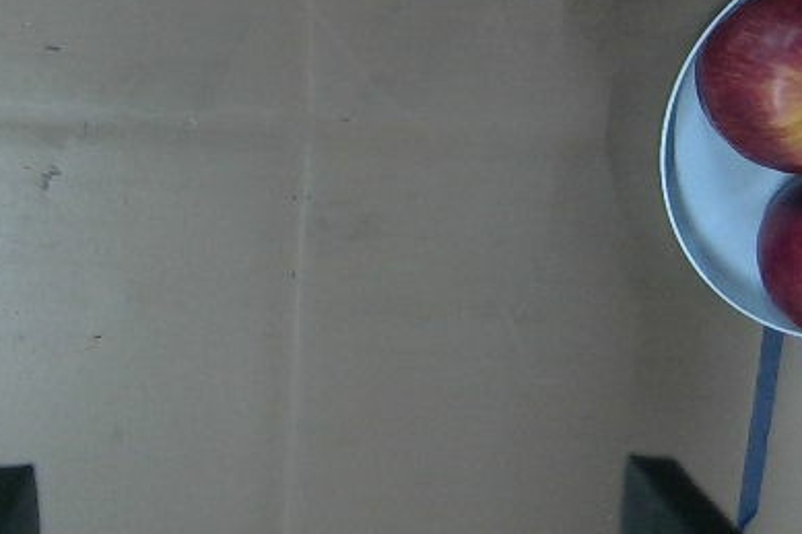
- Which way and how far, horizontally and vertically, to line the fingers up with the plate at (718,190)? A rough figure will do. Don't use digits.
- right by twenty-one centimetres, up by one centimetre
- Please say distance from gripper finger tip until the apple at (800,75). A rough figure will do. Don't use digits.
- thirty-one centimetres
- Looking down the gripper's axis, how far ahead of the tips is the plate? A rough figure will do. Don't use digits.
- twenty-nine centimetres
